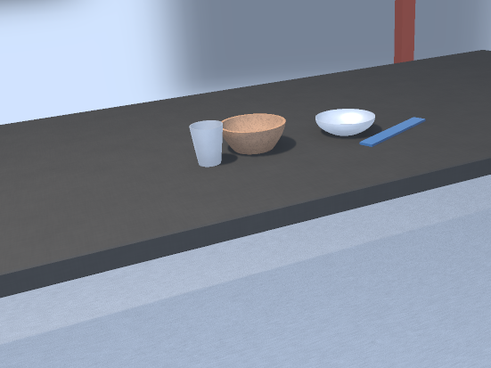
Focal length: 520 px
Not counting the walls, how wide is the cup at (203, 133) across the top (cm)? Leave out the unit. 4.9
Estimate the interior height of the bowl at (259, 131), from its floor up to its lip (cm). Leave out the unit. 4.0
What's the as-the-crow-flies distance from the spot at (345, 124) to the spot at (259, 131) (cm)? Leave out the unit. 21.5
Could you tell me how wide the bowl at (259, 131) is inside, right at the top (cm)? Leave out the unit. 10.5
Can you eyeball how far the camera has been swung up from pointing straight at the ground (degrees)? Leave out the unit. 68
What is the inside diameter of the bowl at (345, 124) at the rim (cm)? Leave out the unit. 10.3
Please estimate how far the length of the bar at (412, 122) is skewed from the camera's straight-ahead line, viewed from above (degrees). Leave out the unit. 48
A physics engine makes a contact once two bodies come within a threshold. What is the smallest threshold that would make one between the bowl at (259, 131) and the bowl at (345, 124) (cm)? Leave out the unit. 6.7
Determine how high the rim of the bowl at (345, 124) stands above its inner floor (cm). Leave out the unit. 2.4
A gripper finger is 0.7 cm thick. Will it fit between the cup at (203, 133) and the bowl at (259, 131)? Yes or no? Yes.
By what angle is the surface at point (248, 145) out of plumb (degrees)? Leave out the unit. 30
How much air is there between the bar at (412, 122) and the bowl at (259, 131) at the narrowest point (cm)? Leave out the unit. 12.6
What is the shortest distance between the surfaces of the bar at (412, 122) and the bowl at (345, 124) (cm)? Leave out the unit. 1.8
